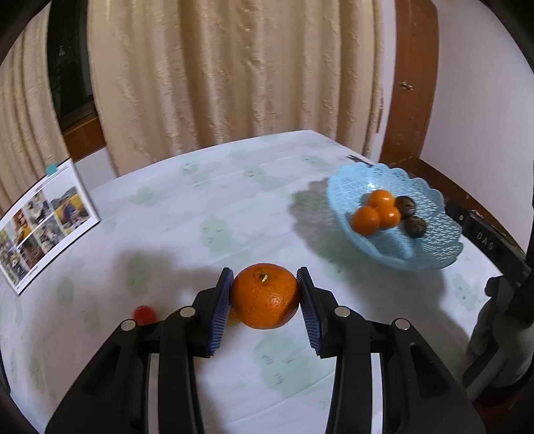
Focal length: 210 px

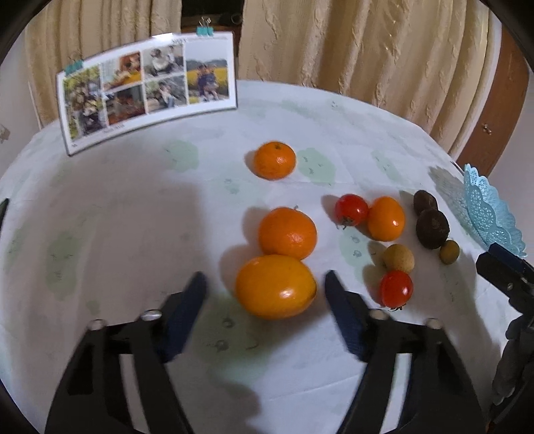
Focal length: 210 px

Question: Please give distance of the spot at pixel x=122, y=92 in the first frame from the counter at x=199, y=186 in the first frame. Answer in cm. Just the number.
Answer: 45.4

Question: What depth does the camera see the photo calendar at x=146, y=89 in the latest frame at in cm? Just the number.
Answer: 21.7

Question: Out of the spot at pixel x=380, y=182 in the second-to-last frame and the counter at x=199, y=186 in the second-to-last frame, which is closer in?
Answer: spot at pixel x=380, y=182 in the second-to-last frame

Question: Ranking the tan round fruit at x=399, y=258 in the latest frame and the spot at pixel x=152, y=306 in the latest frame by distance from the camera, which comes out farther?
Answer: tan round fruit at x=399, y=258 in the latest frame

